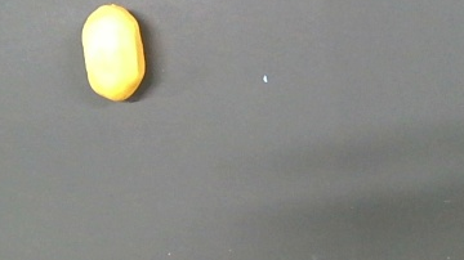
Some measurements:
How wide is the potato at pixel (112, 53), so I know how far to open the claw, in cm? Roughly 5.6 centimeters.
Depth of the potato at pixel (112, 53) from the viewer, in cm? 47.3 centimeters.
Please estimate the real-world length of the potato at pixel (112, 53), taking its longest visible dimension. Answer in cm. Probably 9.4 centimeters.
